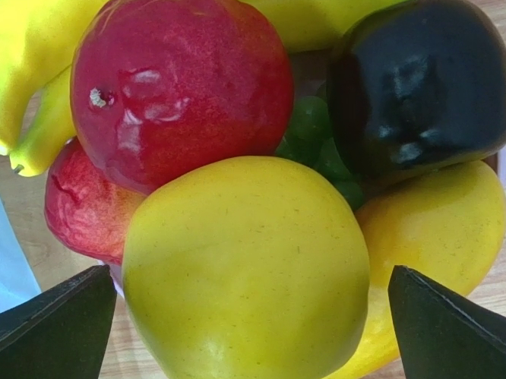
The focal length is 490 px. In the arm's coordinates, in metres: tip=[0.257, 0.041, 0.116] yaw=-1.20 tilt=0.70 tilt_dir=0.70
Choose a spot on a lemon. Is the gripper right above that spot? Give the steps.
Lemon: pixel (247, 292)
Spot straight below the gripper: (250, 277)
Gap right in the picture ≈ 0.006 m
Gap up in the picture ≈ 0.005 m (measured parallel to the ground, though from here the point appears below the landing spot)
Picture right, in the arm's axes = (cos(yaw), sin(yaw)) = (cos(-1.20), sin(-1.20)) = (0.362, -0.932)
Picture up, in the arm's axes = (-sin(yaw), cos(yaw)) = (0.932, 0.362)
Move = gap right · picture right + gap up · picture up = 0.006 · (0.362, -0.932) + 0.005 · (0.932, 0.362) = (0.007, -0.004) m
Target = tip + move = (0.257, 0.041) + (0.007, -0.004) = (0.264, 0.037) m
Length of the move = √(0.007² + (-0.004)²) = 0.008 m
Lined up (within 0.02 m)? 0.008 < 0.02, so yes
